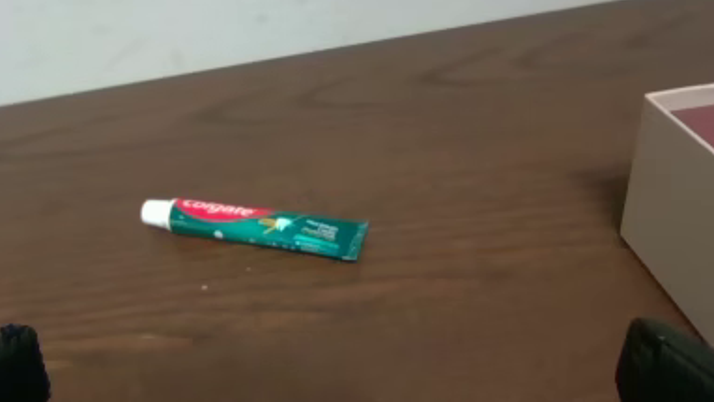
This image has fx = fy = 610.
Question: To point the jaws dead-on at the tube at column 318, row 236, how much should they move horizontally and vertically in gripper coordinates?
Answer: It's 0.001 meters right and 0.141 meters down.

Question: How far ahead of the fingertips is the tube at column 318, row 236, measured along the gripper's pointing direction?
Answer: I'd say 0.230 meters.

